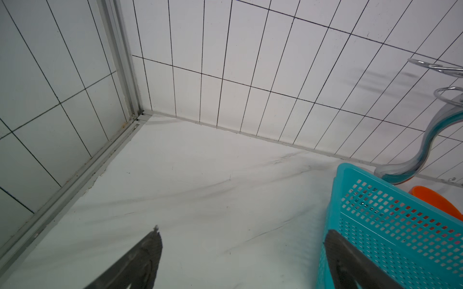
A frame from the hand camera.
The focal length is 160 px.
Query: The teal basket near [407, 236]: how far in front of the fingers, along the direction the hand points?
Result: 152 mm
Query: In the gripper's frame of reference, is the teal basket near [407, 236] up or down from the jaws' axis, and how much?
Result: 217 mm down
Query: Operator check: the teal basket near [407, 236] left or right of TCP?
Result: right
